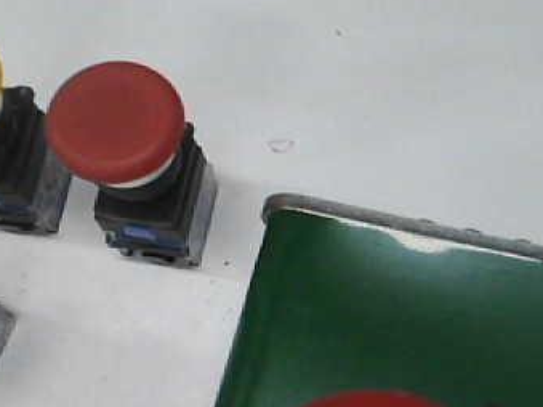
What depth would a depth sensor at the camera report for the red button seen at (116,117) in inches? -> Around 9 in.
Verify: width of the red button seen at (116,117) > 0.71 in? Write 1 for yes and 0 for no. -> 1
